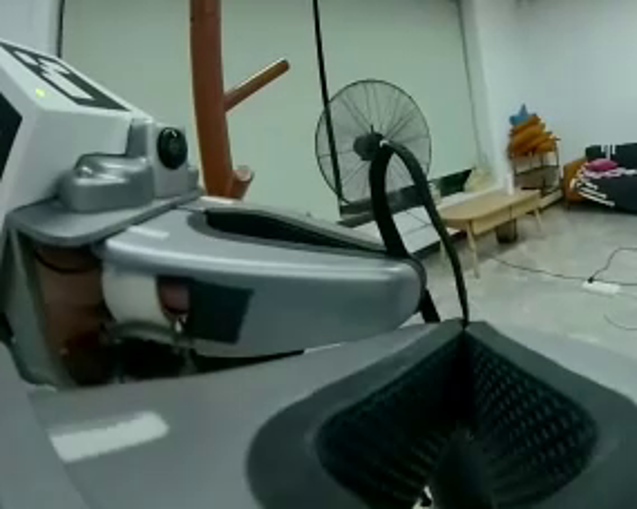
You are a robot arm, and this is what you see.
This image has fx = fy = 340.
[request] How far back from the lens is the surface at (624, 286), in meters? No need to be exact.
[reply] 1.38
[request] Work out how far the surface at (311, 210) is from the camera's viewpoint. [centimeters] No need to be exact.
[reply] 248
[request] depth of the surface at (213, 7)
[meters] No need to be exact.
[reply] 0.30
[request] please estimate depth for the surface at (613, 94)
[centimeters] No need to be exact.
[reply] 218
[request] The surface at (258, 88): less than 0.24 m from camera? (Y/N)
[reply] N
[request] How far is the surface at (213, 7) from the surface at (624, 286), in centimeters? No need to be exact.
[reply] 210
